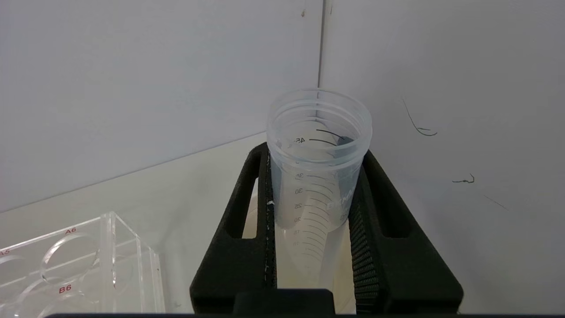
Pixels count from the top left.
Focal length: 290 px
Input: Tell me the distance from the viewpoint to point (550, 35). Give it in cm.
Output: 10.3
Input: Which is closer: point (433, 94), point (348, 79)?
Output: point (433, 94)
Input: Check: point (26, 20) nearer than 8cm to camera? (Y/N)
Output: N.
